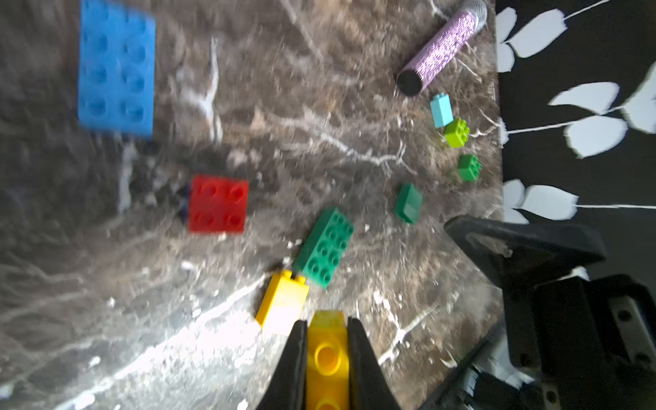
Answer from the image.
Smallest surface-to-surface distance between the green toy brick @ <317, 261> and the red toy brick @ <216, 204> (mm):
69
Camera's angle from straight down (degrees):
38
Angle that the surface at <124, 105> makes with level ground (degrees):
4
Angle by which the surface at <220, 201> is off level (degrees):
3
